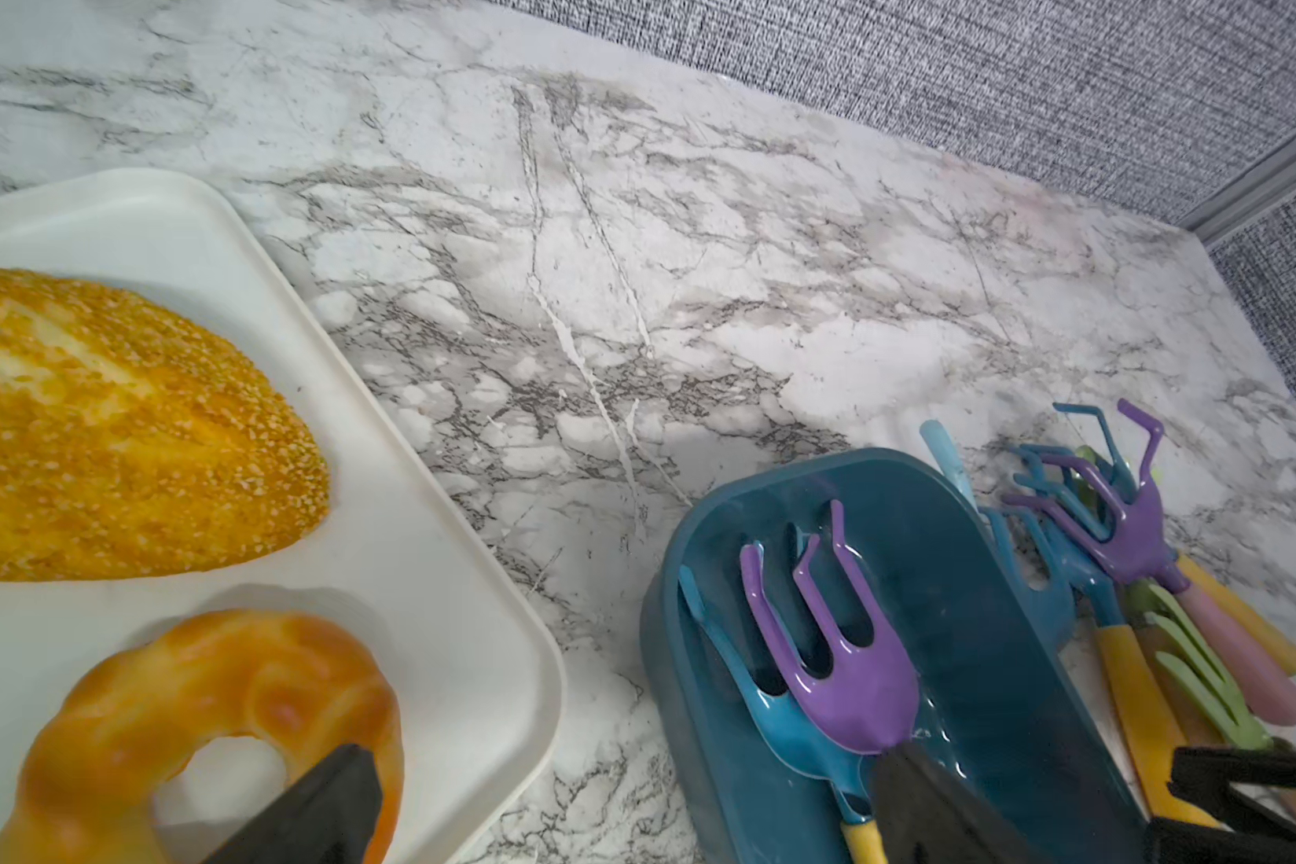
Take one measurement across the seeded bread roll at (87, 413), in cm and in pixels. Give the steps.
Actual size: about 9.0 cm
Opposite edges: (87, 281), (87, 579)
Size in the image = 579 - 281 = 298 px
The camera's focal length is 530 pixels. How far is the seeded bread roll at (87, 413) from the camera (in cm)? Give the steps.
Depth = focal length * actual size / size in the image = 530 * 9.0 / 298 = 16.0 cm
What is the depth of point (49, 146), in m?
0.243
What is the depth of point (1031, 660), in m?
0.216
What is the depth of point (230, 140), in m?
0.273
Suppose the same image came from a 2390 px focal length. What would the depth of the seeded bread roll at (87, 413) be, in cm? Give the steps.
Depth = focal length * actual size / size in the image = 2390 * 9.0 / 298 = 72.2 cm
